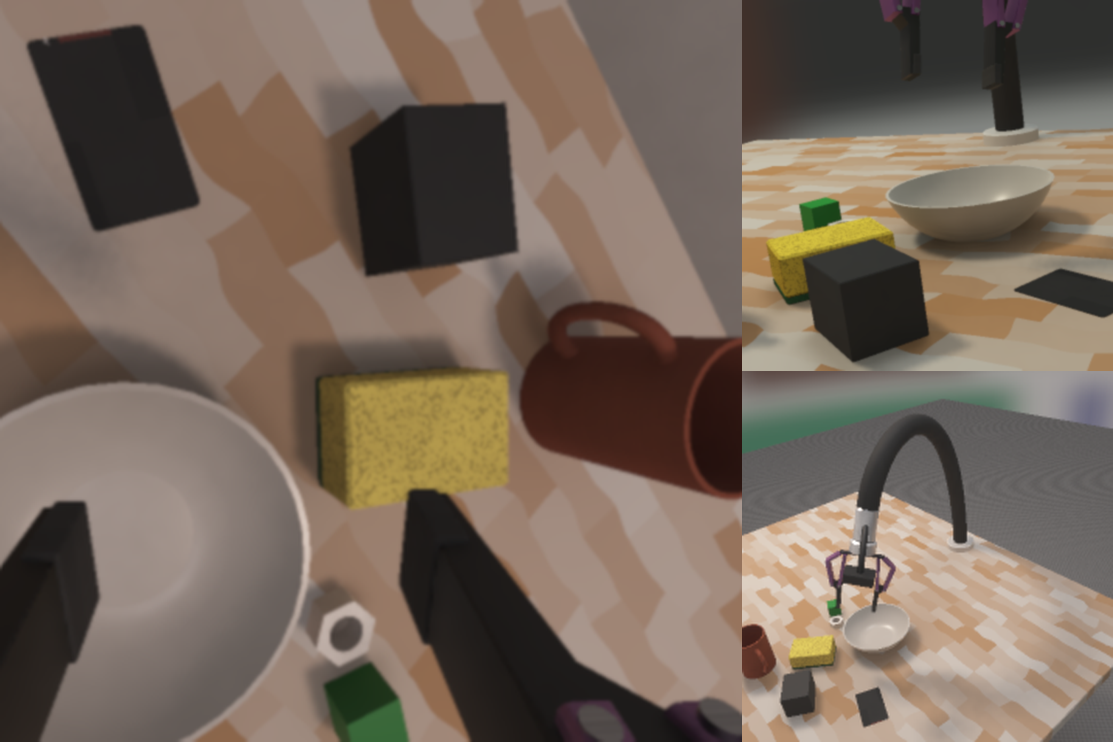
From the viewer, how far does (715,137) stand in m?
0.60

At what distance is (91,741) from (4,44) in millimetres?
306

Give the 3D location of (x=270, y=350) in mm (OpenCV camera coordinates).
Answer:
(-55, -11, 262)

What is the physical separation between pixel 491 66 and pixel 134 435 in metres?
0.29

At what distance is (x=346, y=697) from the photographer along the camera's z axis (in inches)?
11.08

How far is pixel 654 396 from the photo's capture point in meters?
0.27

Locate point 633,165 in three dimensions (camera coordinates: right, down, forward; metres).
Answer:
(0.169, -0.138, 0.376)

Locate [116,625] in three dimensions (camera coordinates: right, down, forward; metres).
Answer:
(-0.127, 0.126, 0.228)

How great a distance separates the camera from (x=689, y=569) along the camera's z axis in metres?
0.44

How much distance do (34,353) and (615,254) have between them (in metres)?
0.36

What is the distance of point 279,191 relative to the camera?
0.26 m

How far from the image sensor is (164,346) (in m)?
0.23

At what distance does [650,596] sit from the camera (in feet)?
1.38

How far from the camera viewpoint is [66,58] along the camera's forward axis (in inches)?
8.02

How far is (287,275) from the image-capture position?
10.36 inches
